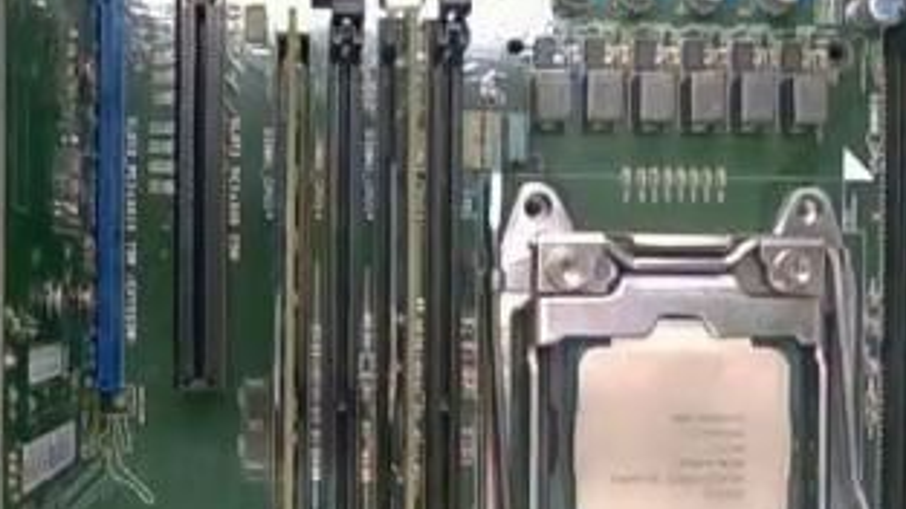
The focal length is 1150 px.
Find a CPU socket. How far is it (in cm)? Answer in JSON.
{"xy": [675, 484], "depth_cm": 22.7}
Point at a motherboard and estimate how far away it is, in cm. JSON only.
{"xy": [424, 186], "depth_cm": 23.0}
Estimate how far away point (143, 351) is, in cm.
23.1
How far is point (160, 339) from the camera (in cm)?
23.1
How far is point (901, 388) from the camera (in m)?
0.232
